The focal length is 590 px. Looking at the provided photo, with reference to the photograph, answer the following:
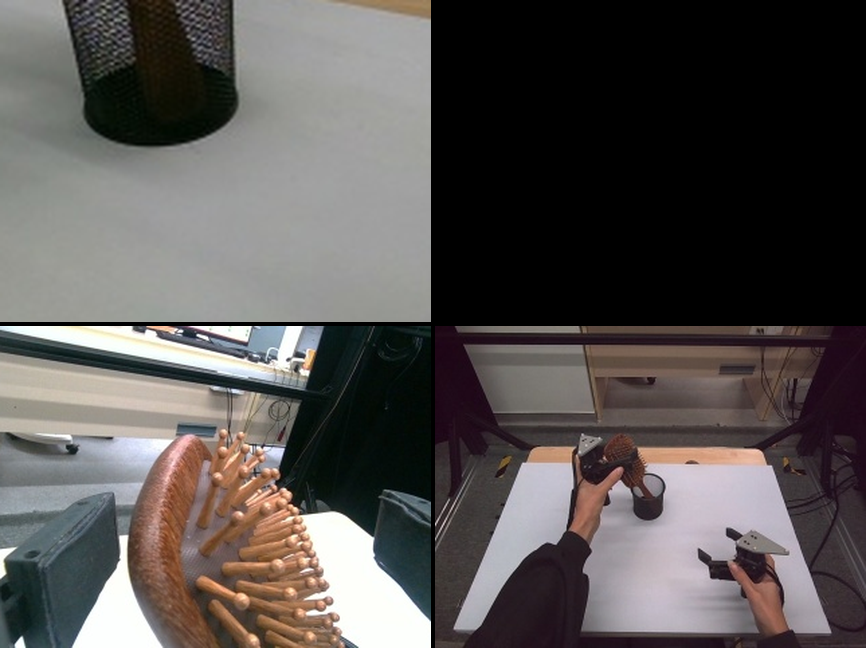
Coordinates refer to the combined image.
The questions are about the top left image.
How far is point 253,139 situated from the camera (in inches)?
11.51

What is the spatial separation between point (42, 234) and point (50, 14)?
0.246m

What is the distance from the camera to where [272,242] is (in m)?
0.233

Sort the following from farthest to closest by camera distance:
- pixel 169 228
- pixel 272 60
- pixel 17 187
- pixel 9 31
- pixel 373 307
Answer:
pixel 9 31 > pixel 272 60 > pixel 17 187 > pixel 169 228 > pixel 373 307

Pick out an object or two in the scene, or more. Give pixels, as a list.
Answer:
- black wire-mesh cup (150, 9)

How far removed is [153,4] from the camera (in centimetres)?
25.1

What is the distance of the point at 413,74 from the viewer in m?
0.340

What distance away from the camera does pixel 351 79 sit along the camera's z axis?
1.110 feet

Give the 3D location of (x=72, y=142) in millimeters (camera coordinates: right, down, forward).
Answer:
(-73, -10, 294)

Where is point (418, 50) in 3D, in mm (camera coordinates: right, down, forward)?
(120, -66, 364)

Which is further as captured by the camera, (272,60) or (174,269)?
(272,60)

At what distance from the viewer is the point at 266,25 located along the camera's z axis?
40.4cm

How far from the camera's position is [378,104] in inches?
12.42

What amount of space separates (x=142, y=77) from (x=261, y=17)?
0.170 meters

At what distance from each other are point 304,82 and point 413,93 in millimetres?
57

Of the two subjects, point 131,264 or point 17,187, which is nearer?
point 131,264

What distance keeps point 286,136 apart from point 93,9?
4.31 inches

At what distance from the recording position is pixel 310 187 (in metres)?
0.259
